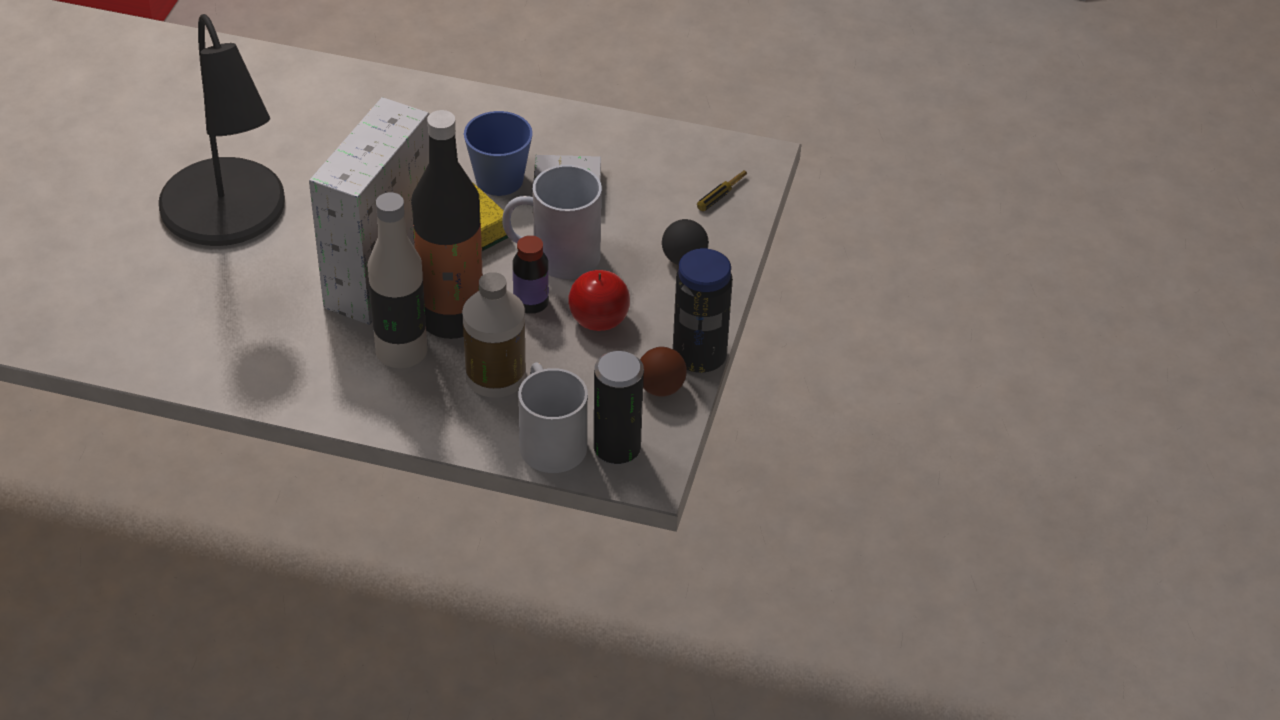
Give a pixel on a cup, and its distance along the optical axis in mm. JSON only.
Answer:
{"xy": [498, 150], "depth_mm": 2743}

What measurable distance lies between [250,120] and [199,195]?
288 mm

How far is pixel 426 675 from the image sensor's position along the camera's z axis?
3.132m

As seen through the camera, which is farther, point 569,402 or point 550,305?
point 550,305

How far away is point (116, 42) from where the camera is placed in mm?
2909

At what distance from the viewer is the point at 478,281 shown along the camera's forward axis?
98.74 inches

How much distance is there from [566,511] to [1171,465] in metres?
0.958

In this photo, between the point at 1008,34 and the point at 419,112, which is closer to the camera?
the point at 419,112

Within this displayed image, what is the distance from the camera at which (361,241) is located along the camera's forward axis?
2.460m

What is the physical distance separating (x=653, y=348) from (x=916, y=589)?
3.121 ft

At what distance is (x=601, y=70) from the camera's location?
4087 millimetres

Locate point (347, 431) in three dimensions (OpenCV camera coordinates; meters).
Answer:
(-0.327, 0.080, 2.443)

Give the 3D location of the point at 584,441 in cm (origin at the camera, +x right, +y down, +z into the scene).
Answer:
(-6.1, 9.0, 240.4)

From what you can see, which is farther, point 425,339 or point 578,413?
point 425,339

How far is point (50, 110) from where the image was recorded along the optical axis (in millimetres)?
2810

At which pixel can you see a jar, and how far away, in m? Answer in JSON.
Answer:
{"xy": [702, 309], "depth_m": 2.435}

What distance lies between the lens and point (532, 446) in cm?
238.6

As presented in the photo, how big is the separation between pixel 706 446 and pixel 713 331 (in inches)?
39.27

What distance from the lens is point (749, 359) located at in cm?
358.0
